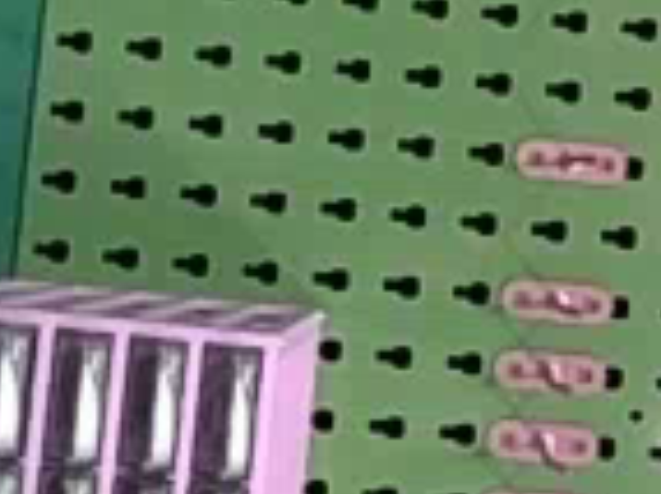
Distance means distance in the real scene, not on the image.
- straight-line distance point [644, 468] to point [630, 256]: 0.151 m
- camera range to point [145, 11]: 0.732 m
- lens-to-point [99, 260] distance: 0.744 m
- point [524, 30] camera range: 0.691 m
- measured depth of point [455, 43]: 0.700 m
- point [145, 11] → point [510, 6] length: 0.260 m
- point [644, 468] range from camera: 0.691 m
